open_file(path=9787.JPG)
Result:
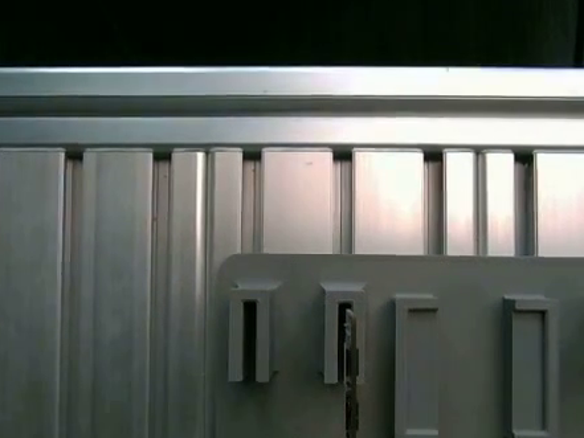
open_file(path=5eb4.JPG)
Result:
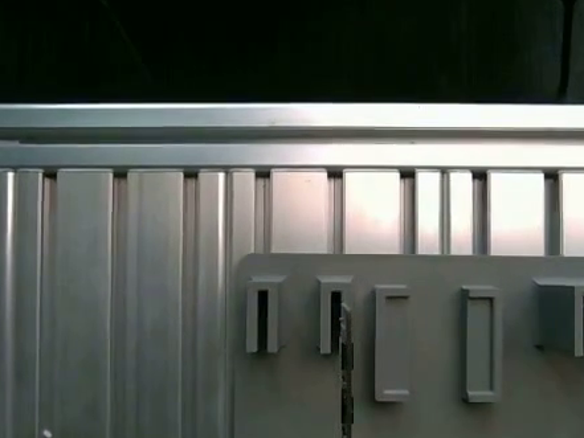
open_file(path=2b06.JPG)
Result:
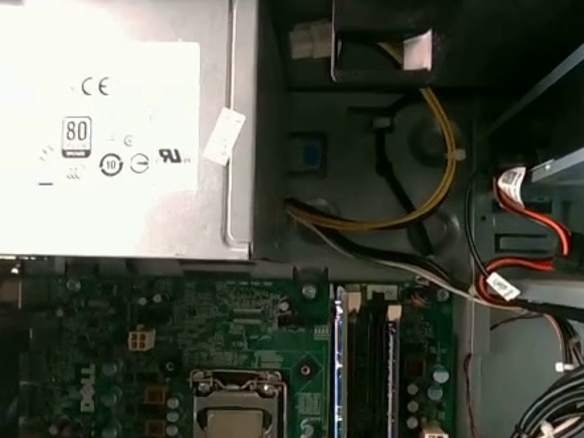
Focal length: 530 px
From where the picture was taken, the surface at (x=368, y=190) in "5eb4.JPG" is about 11 inches away.
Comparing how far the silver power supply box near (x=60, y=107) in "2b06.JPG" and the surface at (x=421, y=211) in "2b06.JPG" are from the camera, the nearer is the silver power supply box near (x=60, y=107) in "2b06.JPG".
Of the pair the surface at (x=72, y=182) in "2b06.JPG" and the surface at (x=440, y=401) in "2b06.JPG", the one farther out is the surface at (x=440, y=401) in "2b06.JPG".
